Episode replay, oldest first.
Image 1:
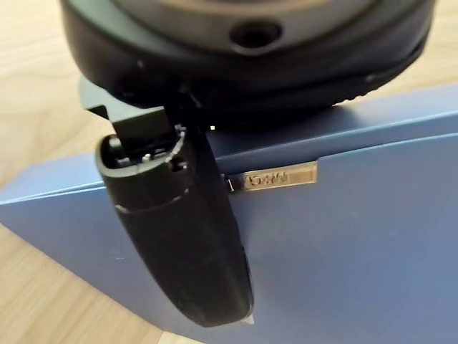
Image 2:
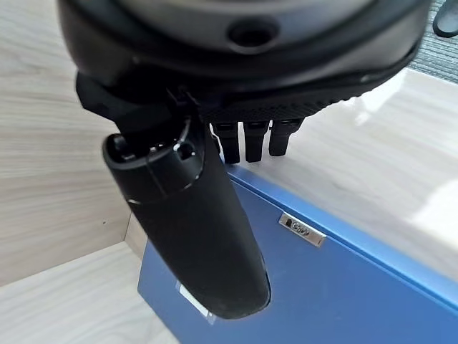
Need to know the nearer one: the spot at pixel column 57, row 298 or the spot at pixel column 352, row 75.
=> Looks like the spot at pixel column 352, row 75.
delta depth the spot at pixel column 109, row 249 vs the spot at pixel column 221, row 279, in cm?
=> Looks like 27.4cm.
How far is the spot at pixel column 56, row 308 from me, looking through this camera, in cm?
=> 26.6cm.
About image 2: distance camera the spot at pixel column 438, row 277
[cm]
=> It's 10.2cm away.
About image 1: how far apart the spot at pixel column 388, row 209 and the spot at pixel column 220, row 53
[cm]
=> 8.8cm
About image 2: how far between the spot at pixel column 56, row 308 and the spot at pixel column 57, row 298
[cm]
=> Roughly 1.1cm in a straight line.
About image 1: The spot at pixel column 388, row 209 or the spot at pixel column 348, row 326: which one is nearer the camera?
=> The spot at pixel column 388, row 209.
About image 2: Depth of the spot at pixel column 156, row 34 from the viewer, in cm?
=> It's about 4.5cm away.
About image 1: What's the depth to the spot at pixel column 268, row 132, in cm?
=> Maybe 8.4cm.
